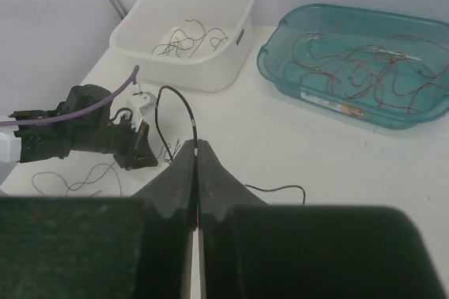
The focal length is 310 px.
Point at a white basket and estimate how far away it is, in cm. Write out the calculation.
Location: (220, 2)
Endpoints: (113, 32), (252, 36)
Size in pixels = √((252 − 113)² + (36 − 32)²) = 139 px
Real size ≈ 36.4 cm
Depth = focal length × real size ÷ size in pixels = 310 × 36.4 ÷ 139 = 81.2 cm
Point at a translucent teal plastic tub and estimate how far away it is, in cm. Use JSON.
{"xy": [371, 66], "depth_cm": 67.6}
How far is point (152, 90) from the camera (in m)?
0.85
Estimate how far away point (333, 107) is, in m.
0.62
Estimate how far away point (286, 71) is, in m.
0.75
